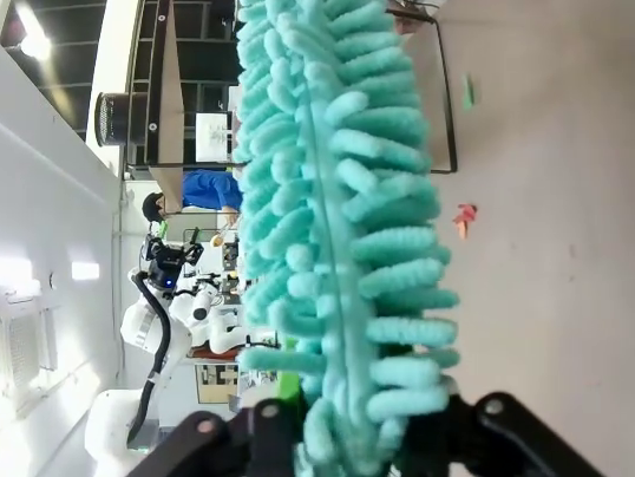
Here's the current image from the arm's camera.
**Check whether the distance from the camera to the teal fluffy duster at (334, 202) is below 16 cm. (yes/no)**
yes

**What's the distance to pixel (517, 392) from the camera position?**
~37.1 cm

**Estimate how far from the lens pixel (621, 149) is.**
~25.6 cm

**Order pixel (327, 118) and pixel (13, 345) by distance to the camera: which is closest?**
pixel (327, 118)

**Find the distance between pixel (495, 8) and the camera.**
~37.7 cm

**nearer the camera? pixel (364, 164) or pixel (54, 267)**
pixel (364, 164)

